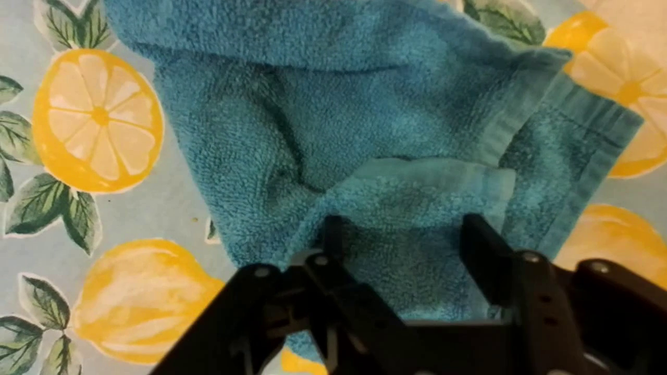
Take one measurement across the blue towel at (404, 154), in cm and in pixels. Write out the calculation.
Physical span: about 20.7 cm
Edge pixels: (154, 76), (582, 210)
Span in pixels = sqrt((582 - 154)^2 + (210 - 76)^2) = 448 px
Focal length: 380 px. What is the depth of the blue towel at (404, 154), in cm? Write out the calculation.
Depth = focal length * physical span / span in pixels = 380 * 20.7 / 448 = 17.6 cm
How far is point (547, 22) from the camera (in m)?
0.173
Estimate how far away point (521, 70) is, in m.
0.163
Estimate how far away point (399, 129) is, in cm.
17.6
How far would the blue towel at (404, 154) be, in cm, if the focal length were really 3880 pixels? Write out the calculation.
Depth = focal length * physical span / span in pixels = 3880 * 20.7 / 448 = 179.3 cm
